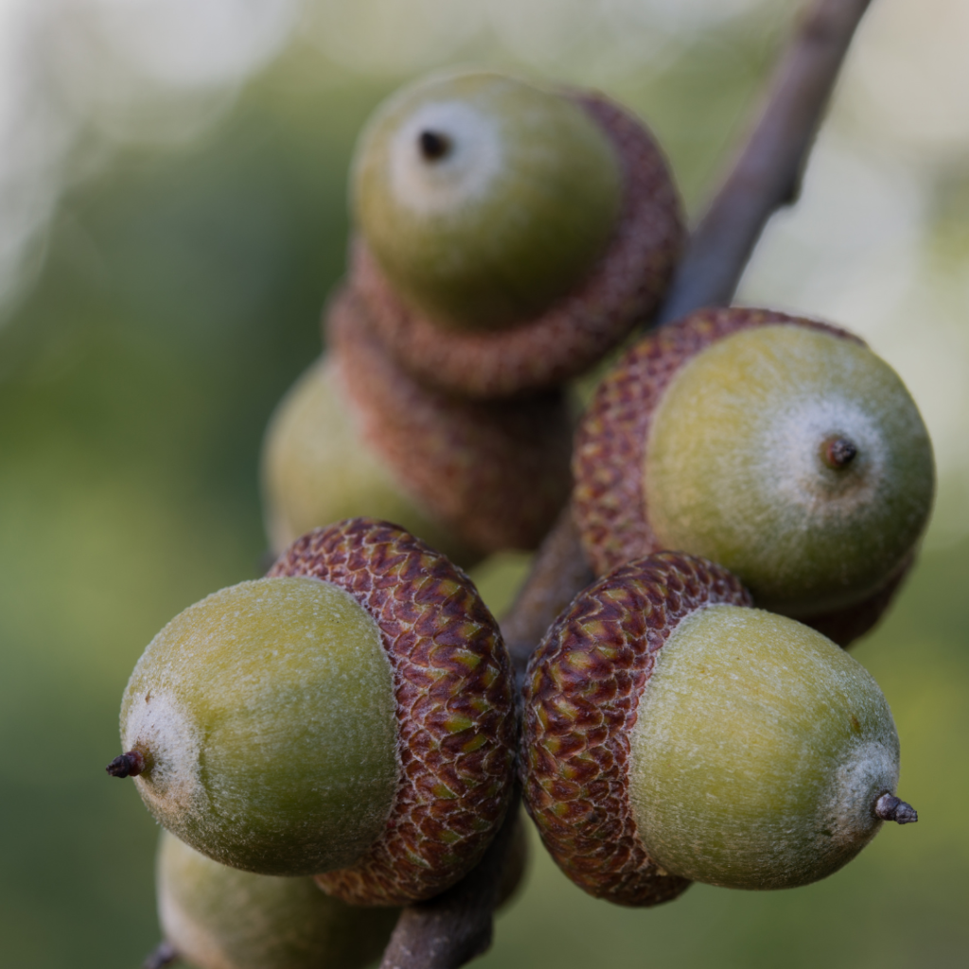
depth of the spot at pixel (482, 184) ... 92 mm.
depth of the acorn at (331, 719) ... 69 mm.
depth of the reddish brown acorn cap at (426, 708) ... 72 mm.
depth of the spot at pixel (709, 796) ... 68 mm.
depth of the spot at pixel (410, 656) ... 73 mm.
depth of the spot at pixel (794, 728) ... 68 mm.
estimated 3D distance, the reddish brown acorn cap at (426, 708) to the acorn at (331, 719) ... 5 mm.
